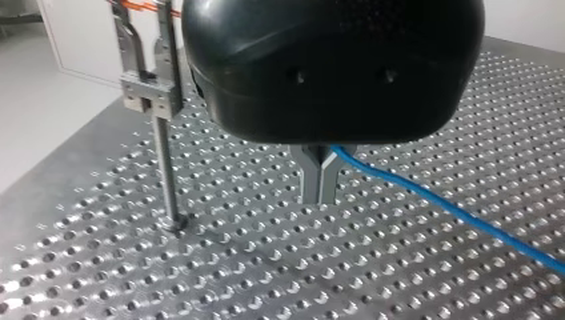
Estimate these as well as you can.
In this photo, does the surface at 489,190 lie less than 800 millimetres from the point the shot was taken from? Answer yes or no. Yes.
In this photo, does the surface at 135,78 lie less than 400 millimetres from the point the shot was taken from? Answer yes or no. Yes.
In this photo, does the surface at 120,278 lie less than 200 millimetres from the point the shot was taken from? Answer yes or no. No.
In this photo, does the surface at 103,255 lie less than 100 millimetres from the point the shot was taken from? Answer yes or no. No.
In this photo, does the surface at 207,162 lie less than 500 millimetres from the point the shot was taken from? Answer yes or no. Yes.
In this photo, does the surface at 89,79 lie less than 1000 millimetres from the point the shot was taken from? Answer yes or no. No.
